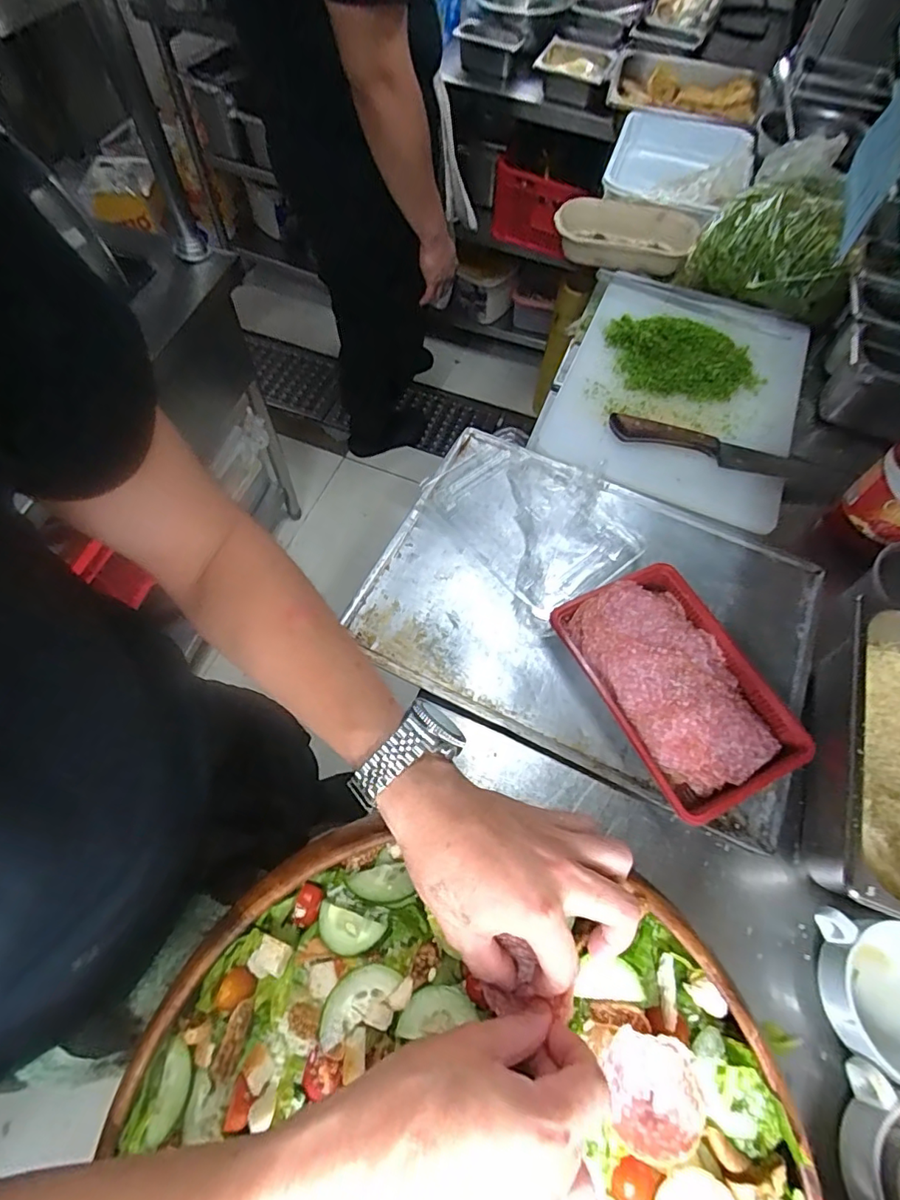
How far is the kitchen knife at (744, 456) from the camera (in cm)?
65.4
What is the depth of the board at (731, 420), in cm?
72.0
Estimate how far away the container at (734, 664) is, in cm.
51.7
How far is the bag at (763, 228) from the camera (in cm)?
78.8
